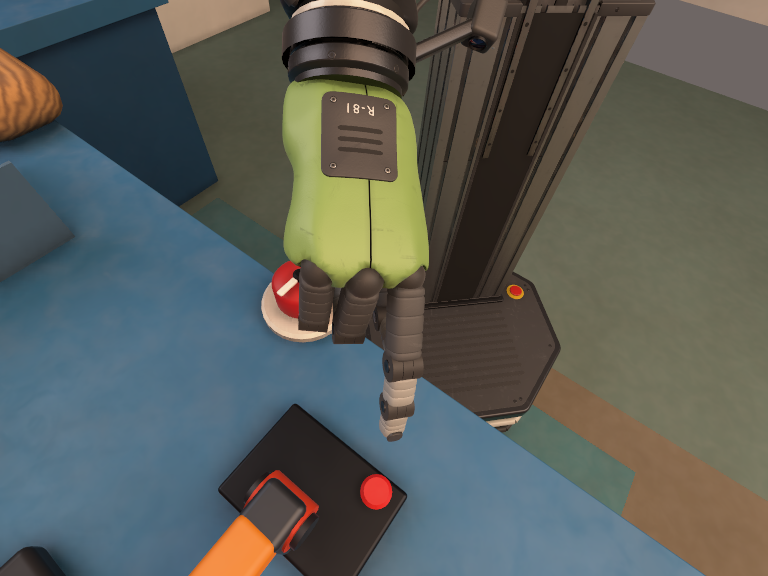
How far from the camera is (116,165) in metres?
0.616

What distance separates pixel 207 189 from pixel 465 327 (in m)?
1.225

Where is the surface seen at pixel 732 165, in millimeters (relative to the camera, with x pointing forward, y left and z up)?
(1932, -1672, 588)

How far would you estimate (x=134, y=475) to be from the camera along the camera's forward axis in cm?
37.9

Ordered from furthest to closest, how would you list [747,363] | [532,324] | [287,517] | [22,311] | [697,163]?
1. [697,163]
2. [747,363]
3. [532,324]
4. [22,311]
5. [287,517]

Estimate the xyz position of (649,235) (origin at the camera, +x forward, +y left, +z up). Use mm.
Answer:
(1638, -1080, 214)

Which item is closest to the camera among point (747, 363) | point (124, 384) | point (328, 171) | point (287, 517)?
point (328, 171)

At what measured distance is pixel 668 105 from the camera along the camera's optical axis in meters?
2.207

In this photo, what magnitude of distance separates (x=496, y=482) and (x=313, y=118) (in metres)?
0.367

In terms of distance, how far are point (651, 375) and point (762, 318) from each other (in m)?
0.543

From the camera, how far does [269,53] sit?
90.49 inches

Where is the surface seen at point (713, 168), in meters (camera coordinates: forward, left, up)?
(1.911, -1.564, 0.567)

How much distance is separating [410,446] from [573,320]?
116.6 centimetres

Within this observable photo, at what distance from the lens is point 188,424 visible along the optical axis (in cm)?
40.7

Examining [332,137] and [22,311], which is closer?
[332,137]

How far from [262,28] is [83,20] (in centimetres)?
170.8

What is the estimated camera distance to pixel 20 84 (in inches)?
23.62

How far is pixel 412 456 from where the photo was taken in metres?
0.401

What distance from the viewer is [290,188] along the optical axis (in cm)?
168.4

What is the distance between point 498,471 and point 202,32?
2786mm

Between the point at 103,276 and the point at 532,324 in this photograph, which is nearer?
the point at 103,276

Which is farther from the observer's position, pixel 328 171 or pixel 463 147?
pixel 463 147

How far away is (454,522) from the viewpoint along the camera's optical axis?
1.215 ft
